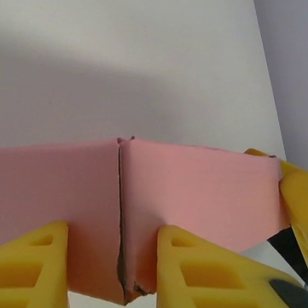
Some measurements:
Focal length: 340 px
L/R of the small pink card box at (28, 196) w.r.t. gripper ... Left.
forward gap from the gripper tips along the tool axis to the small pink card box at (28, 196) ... 0.6 inches.
